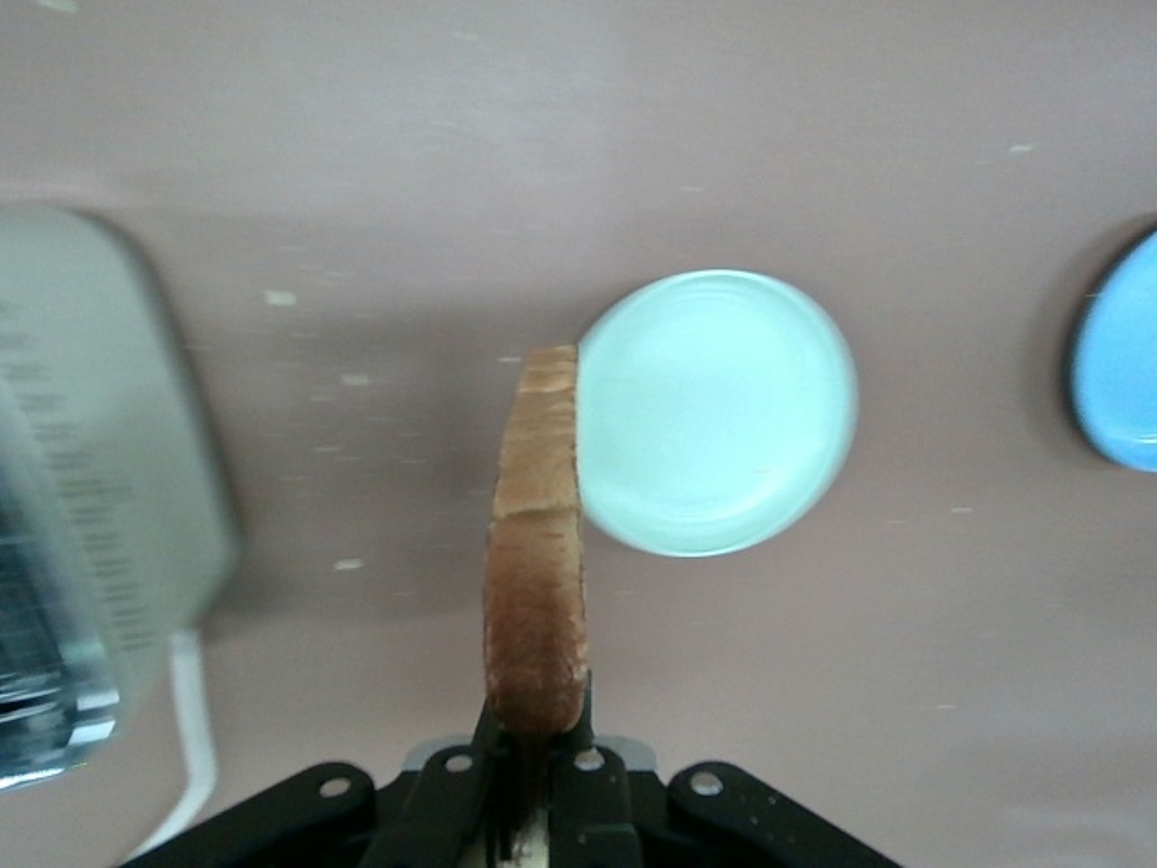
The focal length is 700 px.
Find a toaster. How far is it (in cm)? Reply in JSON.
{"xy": [91, 471], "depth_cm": 28.7}
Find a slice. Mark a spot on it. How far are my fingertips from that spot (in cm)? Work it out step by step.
Where the fingertips would meet: pixel (540, 706), depth ≈ 16.4 cm
Slice: pixel (537, 561), depth ≈ 12.8 cm
Ahead = object depth − fingertip depth = 12.8 − 16.4 = -3.6 cm
Right of the fingertips ≈ 0.2 cm
Down from the fingertips ≈ -4.1 cm
Distance = √(ahead² + right² + down²) = √((-3.6)² + 0.2² + (-4.1)²) = 5.5 cm
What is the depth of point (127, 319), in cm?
33.1
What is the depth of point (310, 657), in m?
0.51
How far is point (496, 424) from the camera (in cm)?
47.4
